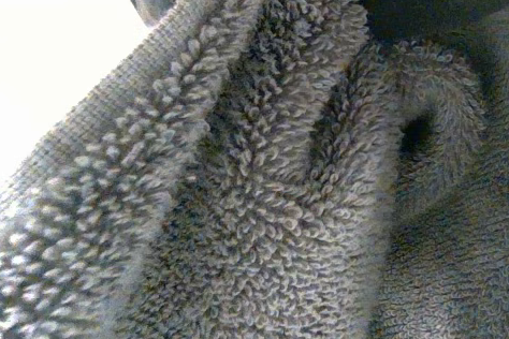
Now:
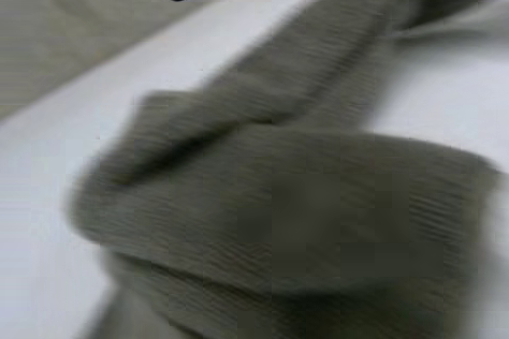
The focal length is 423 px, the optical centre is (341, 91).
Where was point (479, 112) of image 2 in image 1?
out of view
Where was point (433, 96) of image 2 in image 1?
out of view
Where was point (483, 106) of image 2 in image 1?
out of view
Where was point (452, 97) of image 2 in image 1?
out of view
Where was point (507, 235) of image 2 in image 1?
out of view
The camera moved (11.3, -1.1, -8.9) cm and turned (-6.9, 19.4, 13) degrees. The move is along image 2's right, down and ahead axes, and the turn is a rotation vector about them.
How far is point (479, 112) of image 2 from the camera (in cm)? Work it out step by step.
In image 1: out of view, so can't triangulate
Depth by eye: about 32.8 cm
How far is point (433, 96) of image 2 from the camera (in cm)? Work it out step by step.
In image 1: out of view, so can't triangulate
Depth by eye: about 35.5 cm
